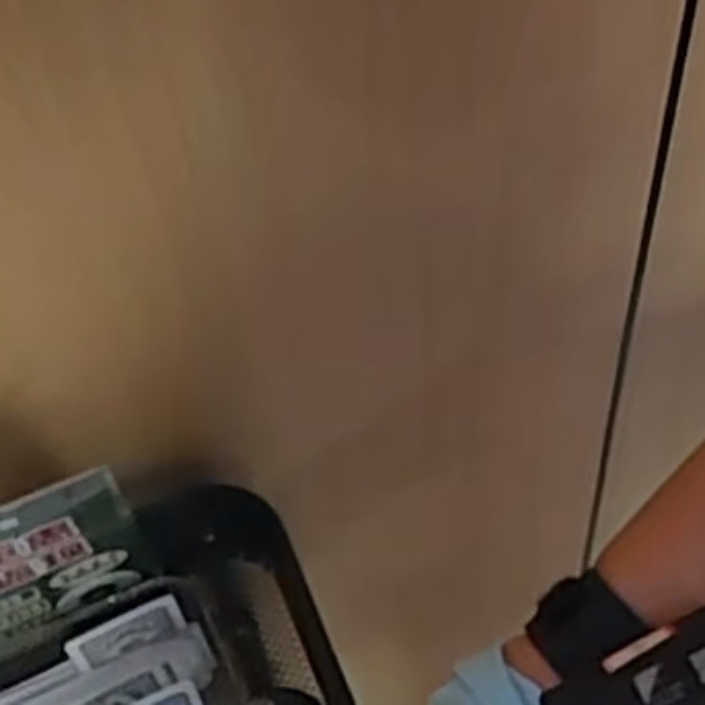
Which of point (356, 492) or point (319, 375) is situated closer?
point (319, 375)

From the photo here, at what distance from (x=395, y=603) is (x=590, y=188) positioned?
1.401 feet

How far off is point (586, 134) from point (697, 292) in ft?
0.579

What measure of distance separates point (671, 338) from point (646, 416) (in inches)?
3.06

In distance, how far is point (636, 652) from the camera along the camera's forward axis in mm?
407

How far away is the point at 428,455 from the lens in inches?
30.37

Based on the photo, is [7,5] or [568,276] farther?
[568,276]

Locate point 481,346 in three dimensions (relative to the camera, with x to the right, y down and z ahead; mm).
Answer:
(76, -3, 697)

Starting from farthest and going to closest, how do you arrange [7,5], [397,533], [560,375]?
[397,533] → [560,375] → [7,5]

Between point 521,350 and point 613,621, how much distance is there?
290 millimetres

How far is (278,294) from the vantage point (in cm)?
61.2

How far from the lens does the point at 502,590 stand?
0.930 m

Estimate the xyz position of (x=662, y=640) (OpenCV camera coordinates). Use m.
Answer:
(0.107, 0.099, 0.405)

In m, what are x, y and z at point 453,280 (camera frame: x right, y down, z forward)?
(0.054, -0.038, 0.641)

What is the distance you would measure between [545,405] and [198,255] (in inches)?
10.86

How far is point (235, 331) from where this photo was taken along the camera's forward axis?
62.9cm

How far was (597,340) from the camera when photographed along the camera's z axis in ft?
2.348

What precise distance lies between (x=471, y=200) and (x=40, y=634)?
0.315 m

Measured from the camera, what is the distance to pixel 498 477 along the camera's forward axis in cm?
80.8

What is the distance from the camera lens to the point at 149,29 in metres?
0.510

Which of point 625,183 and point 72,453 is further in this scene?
point 72,453

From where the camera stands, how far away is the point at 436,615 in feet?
3.106

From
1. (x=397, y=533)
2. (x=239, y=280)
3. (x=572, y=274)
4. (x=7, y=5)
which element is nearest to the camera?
(x=7, y=5)
